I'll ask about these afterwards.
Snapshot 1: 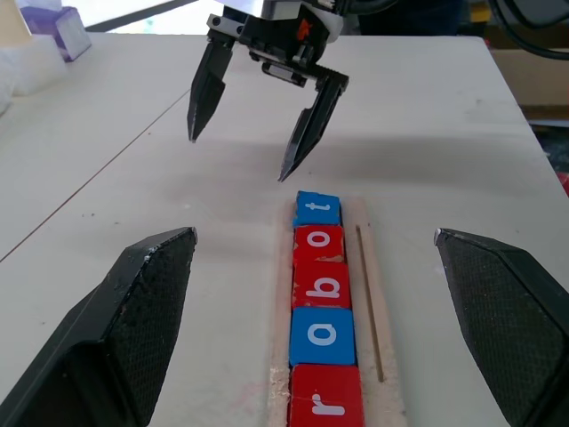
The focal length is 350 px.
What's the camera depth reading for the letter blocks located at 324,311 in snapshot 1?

18.2 centimeters

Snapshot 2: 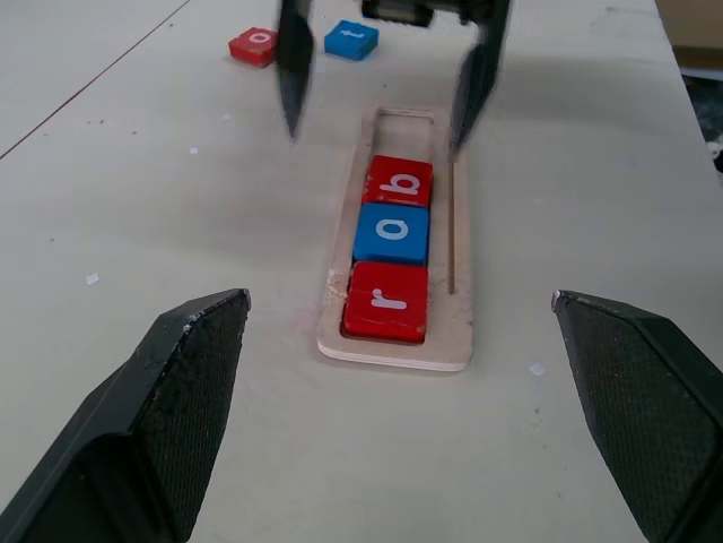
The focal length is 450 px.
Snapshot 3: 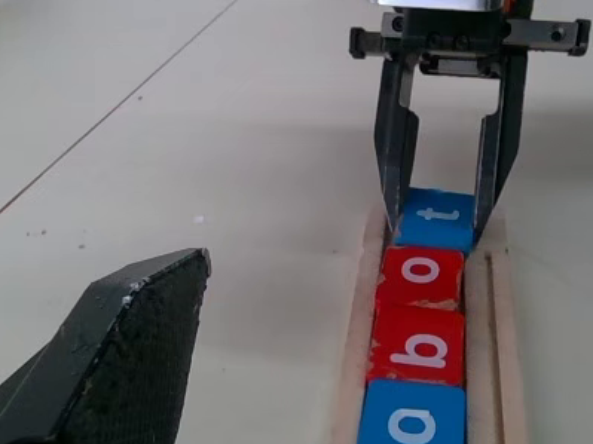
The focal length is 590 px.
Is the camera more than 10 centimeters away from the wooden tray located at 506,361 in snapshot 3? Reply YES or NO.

YES

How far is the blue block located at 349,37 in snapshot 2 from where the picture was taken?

30.3 centimeters

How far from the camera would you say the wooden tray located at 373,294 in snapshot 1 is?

19.3 centimeters

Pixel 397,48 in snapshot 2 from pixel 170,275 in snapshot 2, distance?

23.6 centimeters

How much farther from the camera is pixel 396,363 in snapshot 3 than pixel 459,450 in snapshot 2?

4.3 centimeters

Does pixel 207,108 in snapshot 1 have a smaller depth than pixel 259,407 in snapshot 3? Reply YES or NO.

NO

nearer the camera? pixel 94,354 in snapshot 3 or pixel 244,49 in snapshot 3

pixel 94,354 in snapshot 3

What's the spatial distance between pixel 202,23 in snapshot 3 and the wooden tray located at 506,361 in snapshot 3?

35.9 centimeters

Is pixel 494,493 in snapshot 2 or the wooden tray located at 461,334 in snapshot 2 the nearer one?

pixel 494,493 in snapshot 2

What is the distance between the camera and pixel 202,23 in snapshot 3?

45.3 centimeters

